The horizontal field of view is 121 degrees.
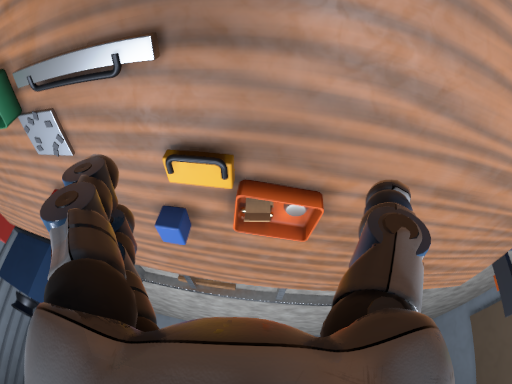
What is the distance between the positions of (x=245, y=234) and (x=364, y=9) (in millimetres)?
426

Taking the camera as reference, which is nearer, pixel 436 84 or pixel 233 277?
pixel 436 84

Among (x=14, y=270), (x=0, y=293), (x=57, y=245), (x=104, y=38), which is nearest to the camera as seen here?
(x=57, y=245)

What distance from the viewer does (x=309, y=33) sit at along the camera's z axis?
0.195 m

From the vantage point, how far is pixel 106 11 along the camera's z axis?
0.178m

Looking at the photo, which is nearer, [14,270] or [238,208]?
[238,208]

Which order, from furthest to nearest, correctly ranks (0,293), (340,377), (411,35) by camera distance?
(0,293)
(411,35)
(340,377)

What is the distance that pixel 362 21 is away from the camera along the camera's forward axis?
17.6 centimetres

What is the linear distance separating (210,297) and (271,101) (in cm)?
431.3

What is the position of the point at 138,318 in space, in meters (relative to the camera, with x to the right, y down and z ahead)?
(-0.039, 0.042, 0.066)

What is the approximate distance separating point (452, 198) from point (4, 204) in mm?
1427

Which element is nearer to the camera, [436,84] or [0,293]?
[436,84]

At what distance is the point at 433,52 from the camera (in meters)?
0.178

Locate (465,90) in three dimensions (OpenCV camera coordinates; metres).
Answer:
(0.253, -0.122, 0.196)

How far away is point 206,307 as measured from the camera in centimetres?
472.8

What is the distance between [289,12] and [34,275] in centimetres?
396.9

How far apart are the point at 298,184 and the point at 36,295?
3.930 meters

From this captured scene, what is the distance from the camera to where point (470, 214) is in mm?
360

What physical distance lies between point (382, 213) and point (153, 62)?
0.270m

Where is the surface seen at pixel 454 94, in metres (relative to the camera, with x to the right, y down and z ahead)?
(0.238, -0.117, 0.205)

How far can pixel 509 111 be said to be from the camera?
19.1 cm

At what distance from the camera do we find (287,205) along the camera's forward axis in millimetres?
376

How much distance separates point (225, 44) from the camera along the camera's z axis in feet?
0.699
